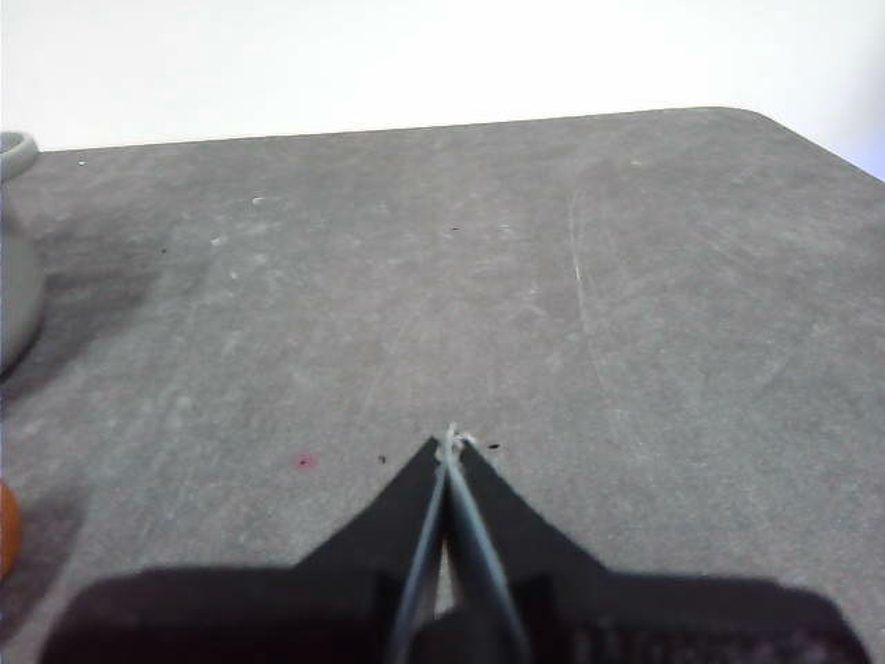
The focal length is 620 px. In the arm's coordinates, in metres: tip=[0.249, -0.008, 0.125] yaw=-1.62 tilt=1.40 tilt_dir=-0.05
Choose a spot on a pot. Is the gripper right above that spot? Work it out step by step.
Pot: pixel (15, 278)
Where the gripper would land: below the picture
Error right in the picture ~ -0.243 m
Error up in the picture ~ 0.210 m
Picture right, in the arm's axes = (cos(yaw), sin(yaw)) = (cos(-1.62), sin(-1.62)) = (-0.049, -0.999)
Picture up, in the arm's axes = (-sin(yaw), cos(yaw)) = (0.999, -0.049)
Move = error right * picture right + error up * picture up = -0.243 * (-0.049, -0.999) + 0.210 * (0.999, -0.049) = (0.222, 0.232) m
New position = tip + move = (0.249, -0.008) + (0.222, 0.232) = (0.471, 0.224) m
Length of the move = sqrt(0.222**2 + 0.232**2) = 0.321 m
Lined up (within 0.02 m)? 0.321 >= 0.02, so no
